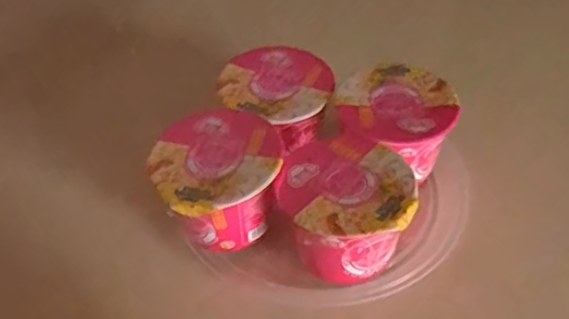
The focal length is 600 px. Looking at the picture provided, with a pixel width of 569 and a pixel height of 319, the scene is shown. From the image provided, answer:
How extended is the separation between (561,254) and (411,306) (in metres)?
0.125

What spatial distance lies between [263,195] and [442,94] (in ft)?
0.582

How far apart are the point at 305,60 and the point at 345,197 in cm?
16.5

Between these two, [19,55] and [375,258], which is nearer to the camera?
[375,258]

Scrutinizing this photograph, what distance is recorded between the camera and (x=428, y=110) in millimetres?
478

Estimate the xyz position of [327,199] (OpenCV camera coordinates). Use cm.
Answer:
(3.0, 2.8, 41.5)

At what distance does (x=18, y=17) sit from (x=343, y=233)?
694 mm

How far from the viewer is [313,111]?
19.26 inches

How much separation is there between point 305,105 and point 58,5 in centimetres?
57.9

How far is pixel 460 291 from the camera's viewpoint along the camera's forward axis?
0.436 meters

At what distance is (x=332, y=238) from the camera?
1.308ft

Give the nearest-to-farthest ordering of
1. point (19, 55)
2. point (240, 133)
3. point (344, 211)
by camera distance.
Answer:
1. point (344, 211)
2. point (240, 133)
3. point (19, 55)

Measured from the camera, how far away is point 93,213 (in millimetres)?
500

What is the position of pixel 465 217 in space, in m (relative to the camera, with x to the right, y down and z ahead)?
(0.143, 0.046, 0.477)

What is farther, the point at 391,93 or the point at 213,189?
the point at 391,93

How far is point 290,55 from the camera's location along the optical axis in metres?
0.536

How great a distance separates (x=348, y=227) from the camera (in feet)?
1.306

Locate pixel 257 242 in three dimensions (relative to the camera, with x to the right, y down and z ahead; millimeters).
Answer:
(-21, 63, 464)

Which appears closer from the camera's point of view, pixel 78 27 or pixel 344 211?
pixel 344 211

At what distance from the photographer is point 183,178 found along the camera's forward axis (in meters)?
0.430

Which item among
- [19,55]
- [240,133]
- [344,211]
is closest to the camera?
[344,211]

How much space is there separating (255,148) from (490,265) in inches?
7.69

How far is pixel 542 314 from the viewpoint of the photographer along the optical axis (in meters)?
0.422
